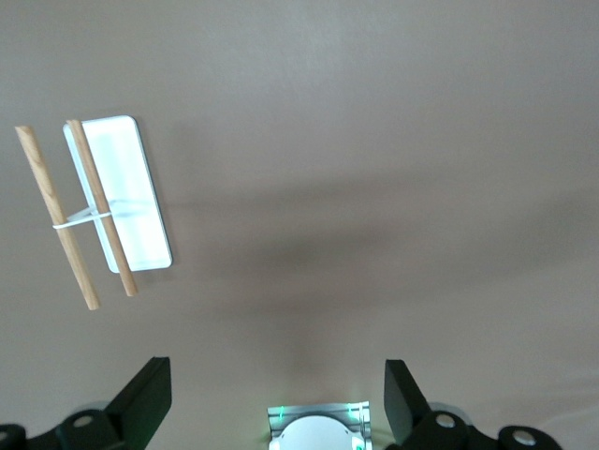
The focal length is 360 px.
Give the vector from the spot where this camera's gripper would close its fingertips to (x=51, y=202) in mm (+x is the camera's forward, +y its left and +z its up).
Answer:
(264, 289, 94)

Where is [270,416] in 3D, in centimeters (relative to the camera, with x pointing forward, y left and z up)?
(70.3, 6.3, -36.5)

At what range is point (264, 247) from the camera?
0.58 metres

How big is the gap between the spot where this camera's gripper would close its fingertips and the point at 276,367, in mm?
534

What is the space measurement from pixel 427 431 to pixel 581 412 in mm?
813

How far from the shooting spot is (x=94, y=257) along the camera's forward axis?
0.60 meters

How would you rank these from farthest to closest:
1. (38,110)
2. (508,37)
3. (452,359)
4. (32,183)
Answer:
(452,359)
(32,183)
(38,110)
(508,37)

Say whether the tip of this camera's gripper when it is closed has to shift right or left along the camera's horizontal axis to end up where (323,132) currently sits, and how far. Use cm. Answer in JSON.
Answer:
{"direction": "right", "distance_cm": 4.0}

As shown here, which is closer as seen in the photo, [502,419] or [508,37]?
[508,37]

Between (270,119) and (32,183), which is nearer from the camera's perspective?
(270,119)

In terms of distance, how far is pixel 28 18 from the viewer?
1.577ft

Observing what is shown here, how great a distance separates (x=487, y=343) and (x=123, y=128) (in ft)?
2.25

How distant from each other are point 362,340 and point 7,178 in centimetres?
63.0

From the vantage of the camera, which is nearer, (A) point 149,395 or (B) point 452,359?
(A) point 149,395

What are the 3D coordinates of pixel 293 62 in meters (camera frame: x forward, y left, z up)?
(0.492, 0.012, 0.227)

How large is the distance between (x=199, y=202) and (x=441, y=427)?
0.51 m

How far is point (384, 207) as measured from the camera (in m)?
0.56

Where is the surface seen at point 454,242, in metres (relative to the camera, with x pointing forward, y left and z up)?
(0.573, -0.241, -0.021)

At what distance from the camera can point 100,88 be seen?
1.665 feet

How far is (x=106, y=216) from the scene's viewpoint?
46.2cm

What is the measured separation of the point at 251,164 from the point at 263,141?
0.04 meters

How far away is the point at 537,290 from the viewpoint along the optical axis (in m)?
0.60

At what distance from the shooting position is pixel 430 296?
0.61 meters

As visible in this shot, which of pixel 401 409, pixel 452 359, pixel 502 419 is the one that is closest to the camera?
pixel 401 409

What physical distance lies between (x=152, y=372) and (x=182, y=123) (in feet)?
1.49

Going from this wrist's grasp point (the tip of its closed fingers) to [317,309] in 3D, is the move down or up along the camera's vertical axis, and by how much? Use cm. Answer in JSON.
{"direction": "down", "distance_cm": 7.5}

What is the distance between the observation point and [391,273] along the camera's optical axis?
0.59m
